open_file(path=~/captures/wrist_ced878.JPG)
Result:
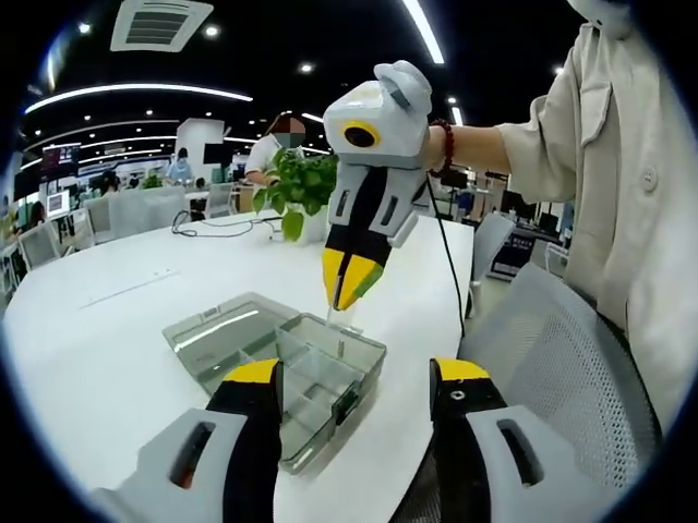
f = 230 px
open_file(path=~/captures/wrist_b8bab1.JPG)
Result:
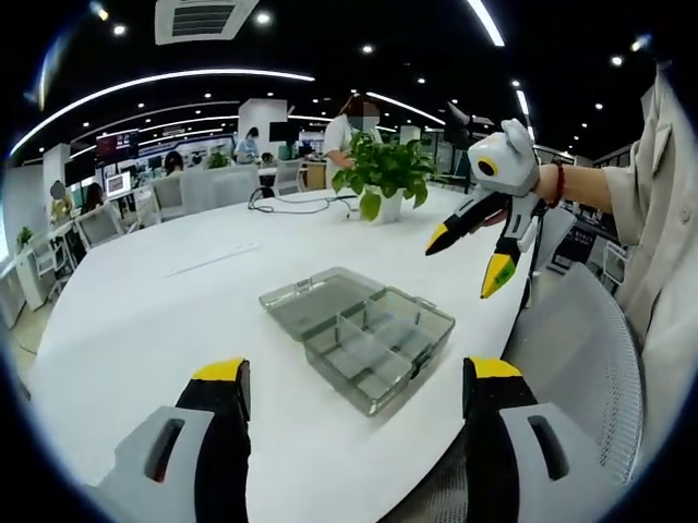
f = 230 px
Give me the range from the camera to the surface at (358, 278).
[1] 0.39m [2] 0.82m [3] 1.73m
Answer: [1] 0.39m
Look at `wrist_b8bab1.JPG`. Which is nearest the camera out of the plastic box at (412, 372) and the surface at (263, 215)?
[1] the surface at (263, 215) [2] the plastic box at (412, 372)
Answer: [2] the plastic box at (412, 372)
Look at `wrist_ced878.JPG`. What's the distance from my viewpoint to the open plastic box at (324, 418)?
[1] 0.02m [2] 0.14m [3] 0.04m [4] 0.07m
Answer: [2] 0.14m
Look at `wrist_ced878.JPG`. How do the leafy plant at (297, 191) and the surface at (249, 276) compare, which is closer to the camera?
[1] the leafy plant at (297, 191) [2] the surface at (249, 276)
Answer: [2] the surface at (249, 276)
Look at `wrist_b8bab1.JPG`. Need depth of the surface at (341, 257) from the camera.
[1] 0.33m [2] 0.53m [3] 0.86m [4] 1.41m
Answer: [2] 0.53m
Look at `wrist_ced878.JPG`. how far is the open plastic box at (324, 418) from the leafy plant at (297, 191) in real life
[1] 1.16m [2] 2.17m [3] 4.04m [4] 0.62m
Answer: [4] 0.62m
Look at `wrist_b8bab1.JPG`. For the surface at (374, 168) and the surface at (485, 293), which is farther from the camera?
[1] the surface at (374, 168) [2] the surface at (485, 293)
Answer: [1] the surface at (374, 168)
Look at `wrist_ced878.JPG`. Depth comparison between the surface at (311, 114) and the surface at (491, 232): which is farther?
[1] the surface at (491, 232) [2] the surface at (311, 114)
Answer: [2] the surface at (311, 114)
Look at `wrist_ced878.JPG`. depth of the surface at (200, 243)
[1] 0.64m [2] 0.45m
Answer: [1] 0.64m
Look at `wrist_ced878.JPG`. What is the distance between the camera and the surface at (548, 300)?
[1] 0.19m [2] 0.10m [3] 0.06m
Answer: [1] 0.19m
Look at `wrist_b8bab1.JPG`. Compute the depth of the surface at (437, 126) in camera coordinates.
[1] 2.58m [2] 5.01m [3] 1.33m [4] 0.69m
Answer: [2] 5.01m
